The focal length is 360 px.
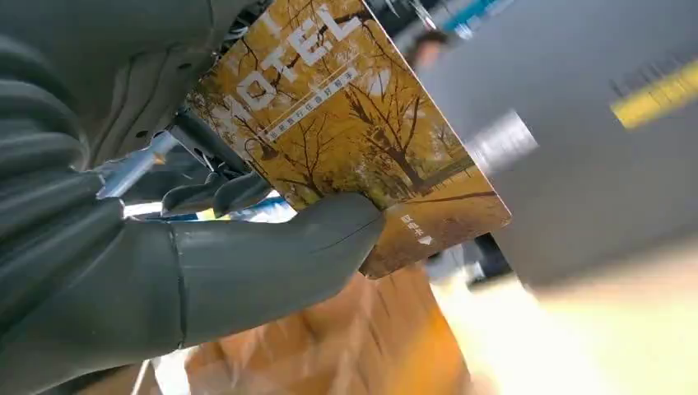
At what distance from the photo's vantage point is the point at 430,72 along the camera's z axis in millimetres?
350

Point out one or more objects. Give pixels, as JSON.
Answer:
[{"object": "yellow hotel card", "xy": [345, 123]}]
